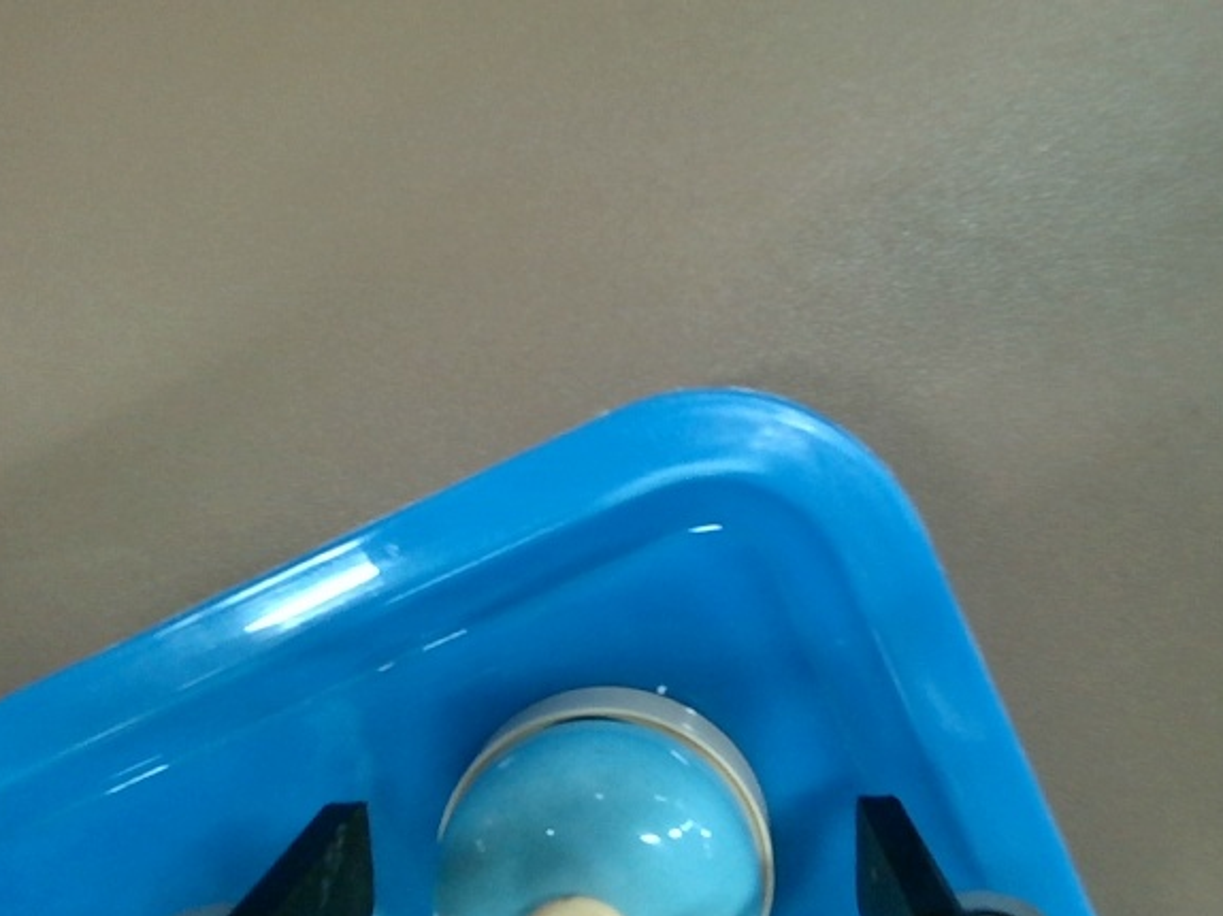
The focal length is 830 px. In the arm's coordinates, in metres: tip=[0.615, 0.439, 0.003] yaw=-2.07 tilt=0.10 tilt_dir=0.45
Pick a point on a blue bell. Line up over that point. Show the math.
Blue bell: pixel (601, 851)
Spot straight below the gripper: (613, 814)
Offset right in the picture ≈ 0.003 m
Offset up in the picture ≈ 0.009 m (measured parallel to the ground, though from here the point appears below the landing spot)
Picture right, in the arm's axes = (cos(yaw), sin(yaw)) = (cos(-2.07), sin(-2.07)) = (-0.479, -0.878)
Picture up, in the arm's axes = (-sin(yaw), cos(yaw)) = (0.878, -0.479)
Move = offset right · picture right + offset up · picture up = 0.003 · (-0.479, -0.878) + 0.009 · (0.878, -0.479) = (0.006, -0.007) m
Goal = tip + move = (0.615, 0.439) + (0.006, -0.007) = (0.621, 0.432) m
Distance to move = √(0.006² + (-0.007)²) = 0.009 m
Already lined up (within 0.02 m)? 0.009 < 0.02, so yes
